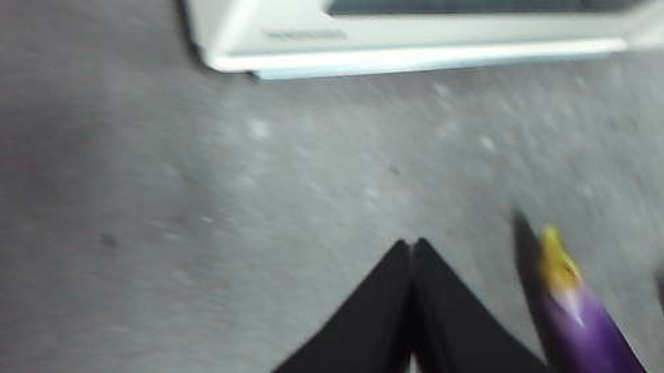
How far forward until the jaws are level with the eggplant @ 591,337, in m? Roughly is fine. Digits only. 0.17
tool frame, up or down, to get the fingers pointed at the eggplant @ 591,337 down
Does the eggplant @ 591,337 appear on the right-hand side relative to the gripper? yes
